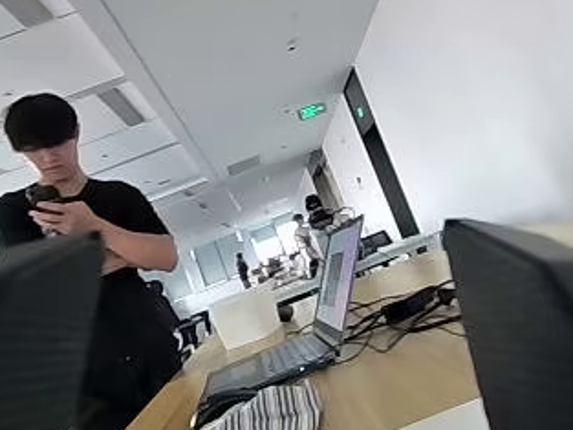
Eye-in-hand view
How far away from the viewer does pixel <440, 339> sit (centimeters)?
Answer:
approx. 85.5 centimeters
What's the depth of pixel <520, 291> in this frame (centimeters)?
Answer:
approx. 7.6 centimeters
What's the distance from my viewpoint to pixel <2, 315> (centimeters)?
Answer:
approx. 6.4 centimeters
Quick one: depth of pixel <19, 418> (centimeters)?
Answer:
approx. 6.7 centimeters
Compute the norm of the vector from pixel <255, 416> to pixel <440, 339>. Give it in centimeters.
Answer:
approx. 33.0 centimeters
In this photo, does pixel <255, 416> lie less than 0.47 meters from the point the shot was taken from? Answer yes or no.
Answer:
no
